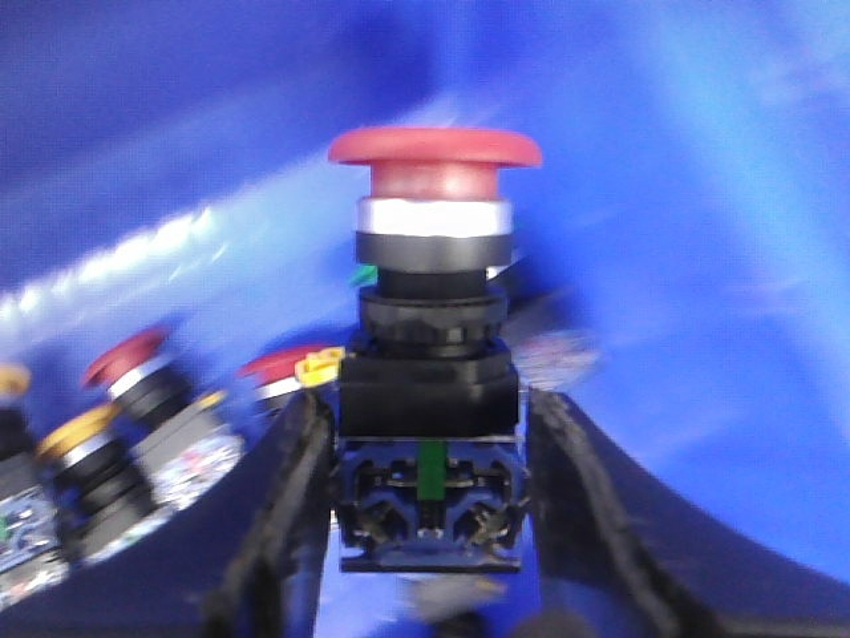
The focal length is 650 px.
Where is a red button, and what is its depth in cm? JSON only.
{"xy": [417, 162], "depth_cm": 10.5}
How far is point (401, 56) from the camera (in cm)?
32.1
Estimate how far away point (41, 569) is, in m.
0.27
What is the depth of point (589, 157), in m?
0.21
